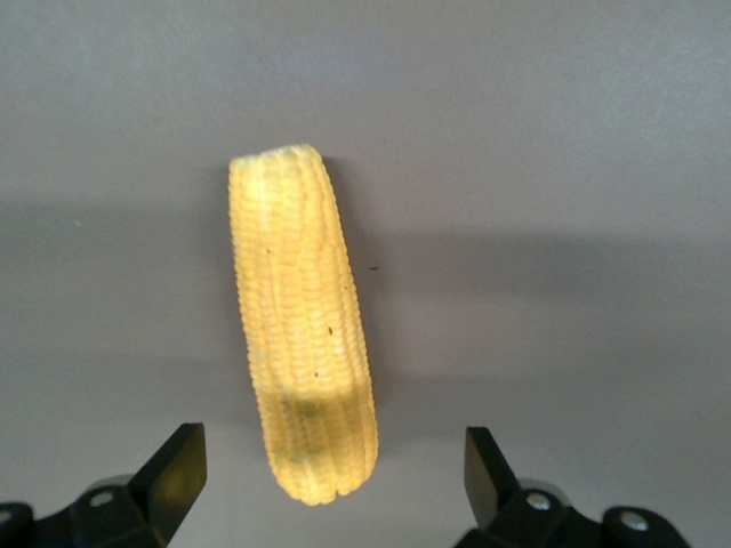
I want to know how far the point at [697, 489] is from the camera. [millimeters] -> About 248 millimeters from the camera.
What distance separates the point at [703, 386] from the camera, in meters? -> It's 0.230 meters away.
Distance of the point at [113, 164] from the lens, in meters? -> 0.195 meters.
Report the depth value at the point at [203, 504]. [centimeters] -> 24.6 centimeters.
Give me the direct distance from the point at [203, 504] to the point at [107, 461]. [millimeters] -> Just about 57 millimeters.
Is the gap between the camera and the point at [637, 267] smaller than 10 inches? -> yes
